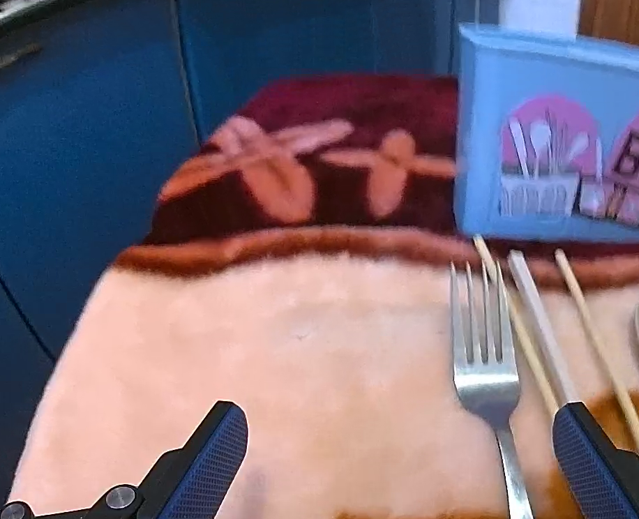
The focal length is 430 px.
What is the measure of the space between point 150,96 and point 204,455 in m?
0.61

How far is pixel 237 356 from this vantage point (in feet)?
0.59

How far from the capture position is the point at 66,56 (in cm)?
45.0

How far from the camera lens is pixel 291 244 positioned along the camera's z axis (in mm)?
232

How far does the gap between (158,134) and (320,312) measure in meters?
0.54

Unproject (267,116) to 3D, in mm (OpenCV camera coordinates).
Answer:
(-54, -138, 402)

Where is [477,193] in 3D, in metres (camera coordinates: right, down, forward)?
(0.083, -0.036, 0.218)

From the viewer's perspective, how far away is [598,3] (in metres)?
0.97

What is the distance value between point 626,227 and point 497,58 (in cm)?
12.6

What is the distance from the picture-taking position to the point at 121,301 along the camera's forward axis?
0.22m

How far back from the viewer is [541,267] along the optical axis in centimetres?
19.7

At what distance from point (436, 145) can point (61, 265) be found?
540 millimetres

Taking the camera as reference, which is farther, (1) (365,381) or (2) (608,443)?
(1) (365,381)

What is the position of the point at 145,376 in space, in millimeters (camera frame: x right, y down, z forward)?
(-79, 50, 177)

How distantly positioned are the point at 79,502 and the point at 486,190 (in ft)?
0.79

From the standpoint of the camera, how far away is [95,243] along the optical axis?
59.5 centimetres

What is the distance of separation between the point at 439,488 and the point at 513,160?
158mm

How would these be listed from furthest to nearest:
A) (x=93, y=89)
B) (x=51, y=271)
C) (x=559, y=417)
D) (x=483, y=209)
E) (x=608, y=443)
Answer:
(x=51, y=271) > (x=93, y=89) > (x=483, y=209) > (x=559, y=417) > (x=608, y=443)

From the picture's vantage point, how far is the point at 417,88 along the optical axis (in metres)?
0.43

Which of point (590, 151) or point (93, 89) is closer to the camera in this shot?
point (590, 151)

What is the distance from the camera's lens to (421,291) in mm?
194

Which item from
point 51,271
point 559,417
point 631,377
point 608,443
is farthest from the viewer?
point 51,271

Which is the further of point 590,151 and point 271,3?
point 271,3
